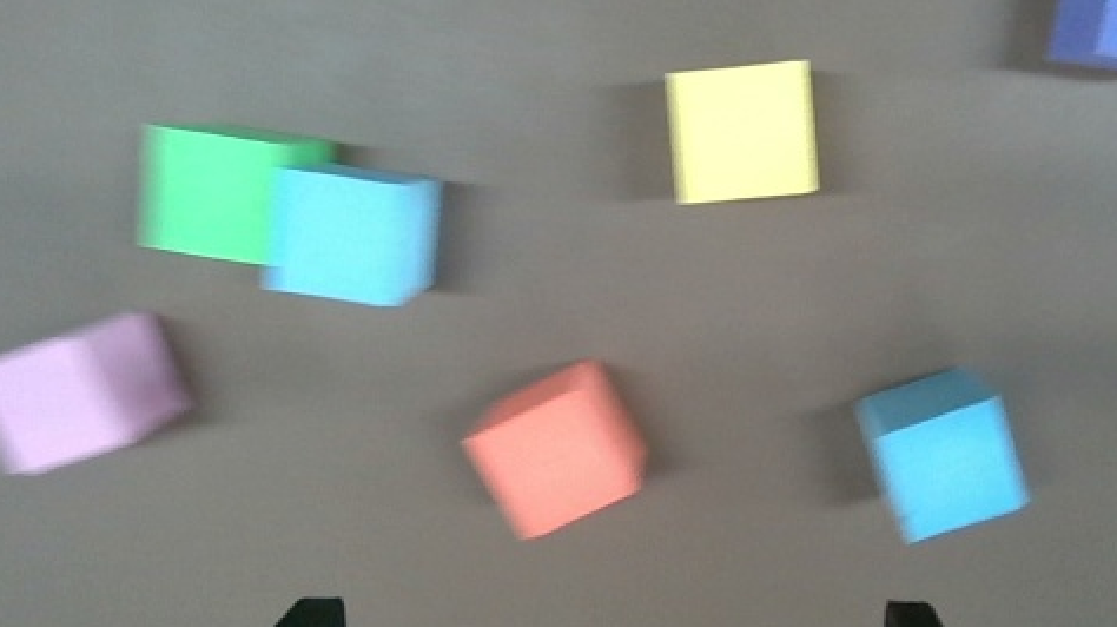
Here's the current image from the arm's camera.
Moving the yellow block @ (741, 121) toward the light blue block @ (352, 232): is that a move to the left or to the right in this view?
Left.
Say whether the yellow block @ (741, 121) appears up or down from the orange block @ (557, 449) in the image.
Up.
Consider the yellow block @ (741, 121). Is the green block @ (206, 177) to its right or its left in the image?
Left.
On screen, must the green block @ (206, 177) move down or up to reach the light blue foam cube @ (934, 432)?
Down.
